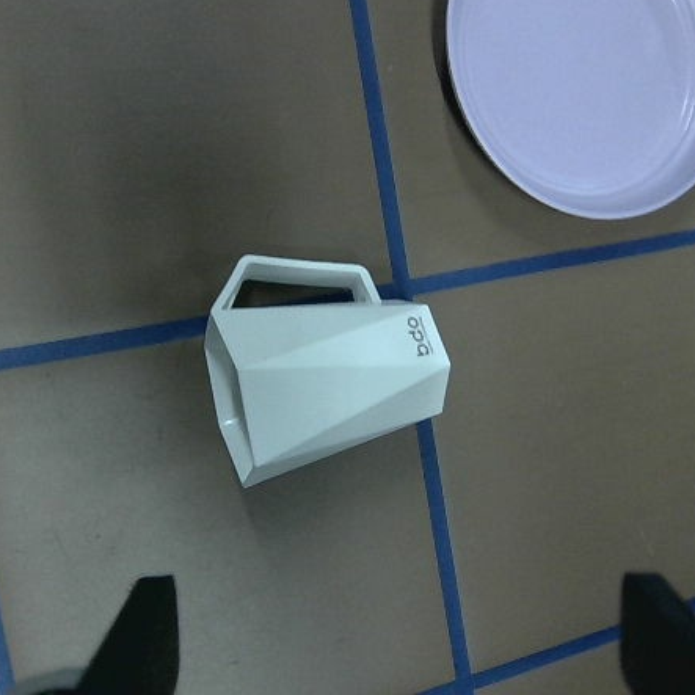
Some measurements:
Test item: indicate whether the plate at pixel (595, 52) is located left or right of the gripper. right
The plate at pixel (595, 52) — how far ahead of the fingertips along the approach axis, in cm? 30.0
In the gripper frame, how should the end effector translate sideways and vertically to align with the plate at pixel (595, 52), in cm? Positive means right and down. (13.9, -19.0)
